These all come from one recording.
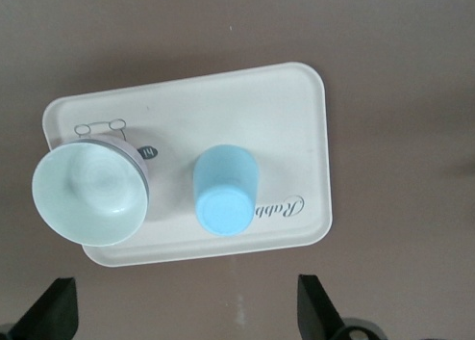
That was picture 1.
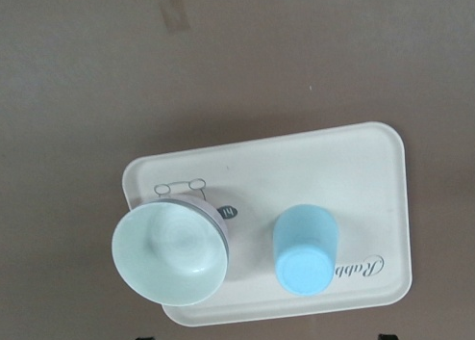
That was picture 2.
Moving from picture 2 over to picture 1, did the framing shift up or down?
Down.
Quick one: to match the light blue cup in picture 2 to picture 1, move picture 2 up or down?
Up.
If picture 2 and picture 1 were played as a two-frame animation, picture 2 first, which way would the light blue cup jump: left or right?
Left.
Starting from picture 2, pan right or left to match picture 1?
Right.
